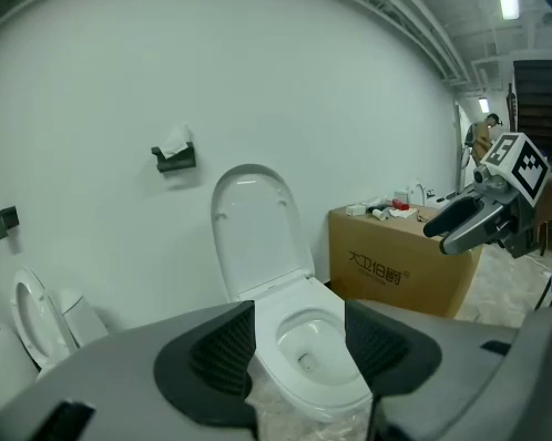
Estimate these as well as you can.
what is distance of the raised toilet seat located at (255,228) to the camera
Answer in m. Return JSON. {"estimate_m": 0.691}
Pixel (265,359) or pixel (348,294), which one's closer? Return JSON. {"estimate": "pixel (265,359)"}
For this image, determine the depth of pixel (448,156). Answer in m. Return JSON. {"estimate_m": 1.891}
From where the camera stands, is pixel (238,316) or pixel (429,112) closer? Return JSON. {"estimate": "pixel (238,316)"}
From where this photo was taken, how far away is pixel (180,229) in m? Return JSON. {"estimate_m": 0.788}
